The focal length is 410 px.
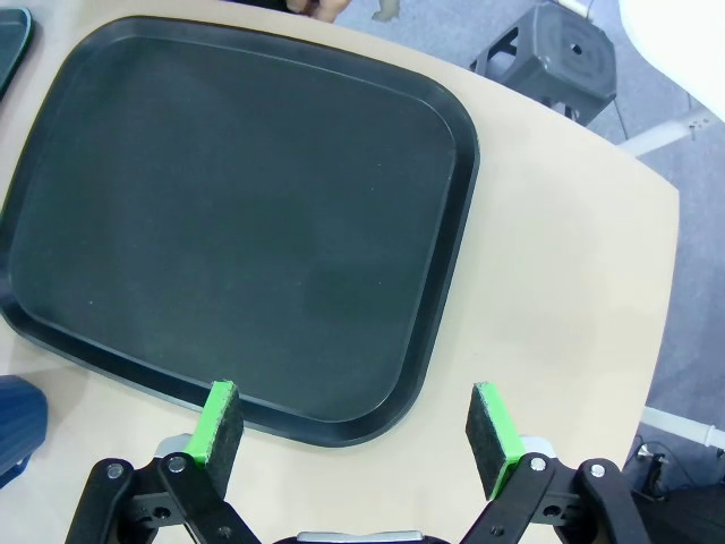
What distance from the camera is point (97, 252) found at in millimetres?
250

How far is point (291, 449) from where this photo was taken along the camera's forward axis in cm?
26.9

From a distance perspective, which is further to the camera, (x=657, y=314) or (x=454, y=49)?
(x=454, y=49)

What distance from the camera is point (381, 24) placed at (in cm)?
109.8

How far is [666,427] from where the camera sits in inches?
39.18

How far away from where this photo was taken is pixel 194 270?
25.9 centimetres

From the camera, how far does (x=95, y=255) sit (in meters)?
0.250

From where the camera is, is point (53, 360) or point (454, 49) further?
point (454, 49)

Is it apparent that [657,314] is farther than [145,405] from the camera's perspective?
Yes

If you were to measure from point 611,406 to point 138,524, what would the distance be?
357 millimetres

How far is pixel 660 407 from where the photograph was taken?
122.0 centimetres

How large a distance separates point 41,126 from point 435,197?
31.8 cm

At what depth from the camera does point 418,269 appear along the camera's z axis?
0.278m

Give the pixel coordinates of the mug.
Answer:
(17,424)

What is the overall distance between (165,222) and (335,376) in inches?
6.19

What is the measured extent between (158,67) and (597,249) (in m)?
0.380

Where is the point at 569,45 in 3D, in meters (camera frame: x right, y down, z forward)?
(0.497, -0.568, 0.783)

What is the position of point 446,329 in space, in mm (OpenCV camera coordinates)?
(59, 34, 283)
